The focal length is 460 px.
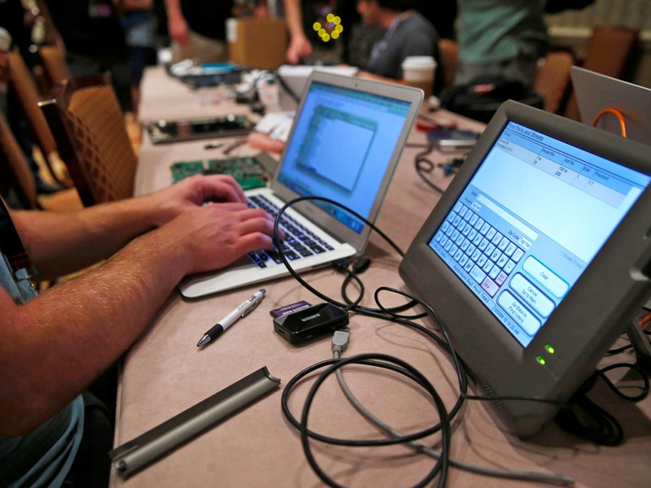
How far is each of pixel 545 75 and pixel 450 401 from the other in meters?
2.48

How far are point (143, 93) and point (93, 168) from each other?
56.3 inches

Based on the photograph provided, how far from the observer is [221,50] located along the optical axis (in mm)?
3493

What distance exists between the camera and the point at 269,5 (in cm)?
456

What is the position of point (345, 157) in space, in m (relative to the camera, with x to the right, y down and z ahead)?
(0.04, -0.16, 0.88)

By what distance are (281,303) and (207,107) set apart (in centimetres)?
163

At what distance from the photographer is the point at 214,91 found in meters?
2.48

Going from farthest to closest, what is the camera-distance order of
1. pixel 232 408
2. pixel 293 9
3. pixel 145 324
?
pixel 293 9, pixel 145 324, pixel 232 408

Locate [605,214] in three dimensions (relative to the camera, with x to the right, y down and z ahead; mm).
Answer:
(271, -29, 448)

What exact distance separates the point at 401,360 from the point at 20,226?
772 mm

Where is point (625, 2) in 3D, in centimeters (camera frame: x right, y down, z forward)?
(217, -175, 335)

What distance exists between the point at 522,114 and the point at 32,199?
1.53 metres

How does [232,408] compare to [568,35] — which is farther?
[568,35]

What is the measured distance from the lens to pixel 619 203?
436 millimetres

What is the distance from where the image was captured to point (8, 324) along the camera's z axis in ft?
1.55

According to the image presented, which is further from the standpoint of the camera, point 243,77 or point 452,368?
point 243,77

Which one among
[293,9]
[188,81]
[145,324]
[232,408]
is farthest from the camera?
[293,9]

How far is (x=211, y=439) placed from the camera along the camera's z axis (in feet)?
1.55

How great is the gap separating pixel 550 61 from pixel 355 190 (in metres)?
2.19

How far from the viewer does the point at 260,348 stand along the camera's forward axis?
1.98ft

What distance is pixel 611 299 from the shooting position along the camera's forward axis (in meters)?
0.41

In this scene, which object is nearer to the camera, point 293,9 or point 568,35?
point 293,9

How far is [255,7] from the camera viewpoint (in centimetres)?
391
